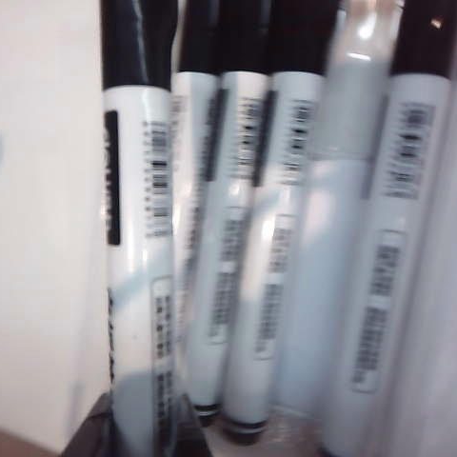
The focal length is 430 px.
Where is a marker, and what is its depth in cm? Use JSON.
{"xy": [137, 28], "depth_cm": 8.6}
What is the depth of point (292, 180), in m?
0.122
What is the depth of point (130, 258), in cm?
8.8
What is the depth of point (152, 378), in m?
0.090
